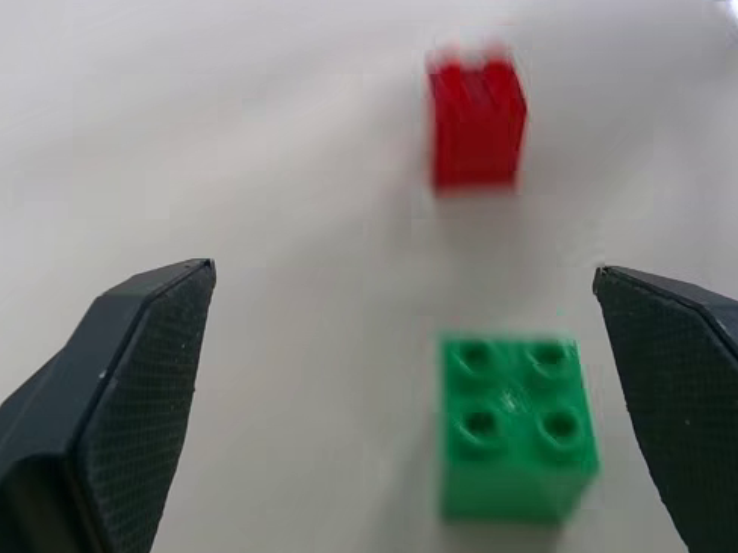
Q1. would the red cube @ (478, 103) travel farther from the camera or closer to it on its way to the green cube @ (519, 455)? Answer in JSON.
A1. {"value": "closer"}

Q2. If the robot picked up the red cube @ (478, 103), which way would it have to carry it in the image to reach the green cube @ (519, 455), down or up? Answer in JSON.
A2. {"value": "down"}

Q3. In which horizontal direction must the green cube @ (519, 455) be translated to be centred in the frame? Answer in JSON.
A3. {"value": "left"}

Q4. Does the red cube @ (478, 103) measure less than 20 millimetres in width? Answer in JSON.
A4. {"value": false}

